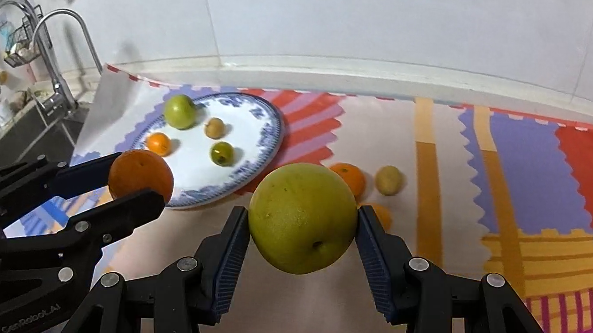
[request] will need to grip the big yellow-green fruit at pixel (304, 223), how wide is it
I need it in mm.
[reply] Around 45 mm, I'd say.
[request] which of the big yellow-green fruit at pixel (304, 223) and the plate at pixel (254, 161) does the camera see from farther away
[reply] The plate is deeper.
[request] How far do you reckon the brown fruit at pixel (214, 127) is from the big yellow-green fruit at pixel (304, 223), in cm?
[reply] I get 26.6 cm.
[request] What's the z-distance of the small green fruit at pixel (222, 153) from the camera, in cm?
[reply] Estimated at 29.2 cm.
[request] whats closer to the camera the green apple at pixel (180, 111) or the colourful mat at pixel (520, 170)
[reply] The colourful mat is nearer the lens.
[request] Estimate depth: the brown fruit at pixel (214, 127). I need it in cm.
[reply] The brown fruit at pixel (214, 127) sits about 33.4 cm away.
